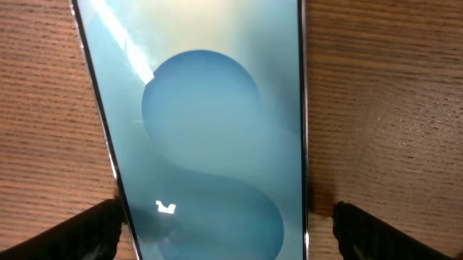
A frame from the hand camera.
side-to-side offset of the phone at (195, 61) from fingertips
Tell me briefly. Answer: Approximately 12mm left.
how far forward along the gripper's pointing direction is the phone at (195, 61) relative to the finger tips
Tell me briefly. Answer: 14mm from the fingertips.
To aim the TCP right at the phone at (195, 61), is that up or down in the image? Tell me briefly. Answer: Up, in its own frame.
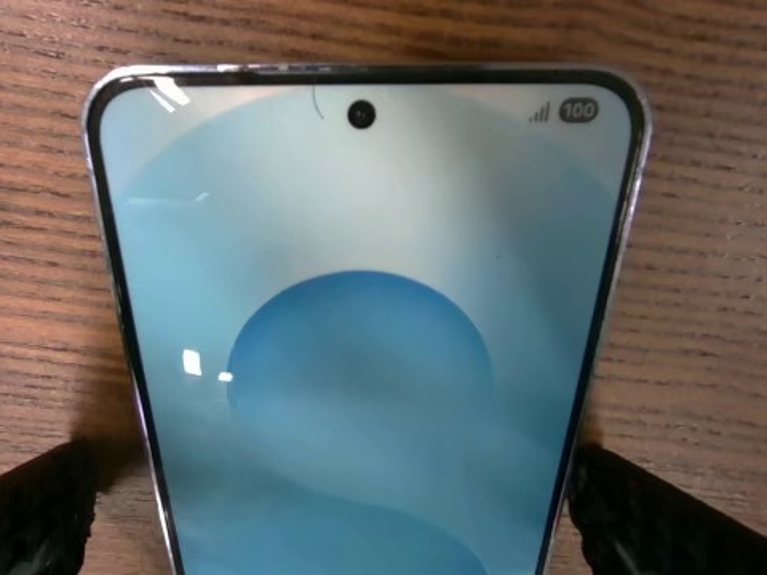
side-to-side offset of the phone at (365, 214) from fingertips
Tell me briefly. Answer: Approximately 4mm right.
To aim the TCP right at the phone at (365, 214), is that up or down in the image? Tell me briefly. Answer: Up, in its own frame.
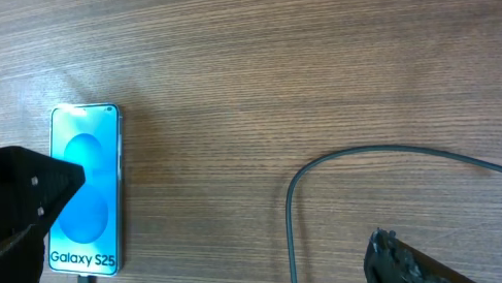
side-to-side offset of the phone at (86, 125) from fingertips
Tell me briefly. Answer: Approximately 107mm left.
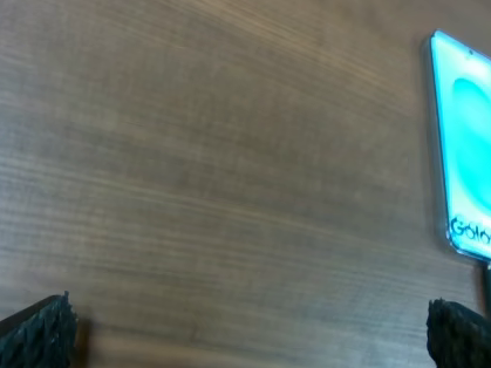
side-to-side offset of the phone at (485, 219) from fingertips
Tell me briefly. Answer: Approximately 120mm right.
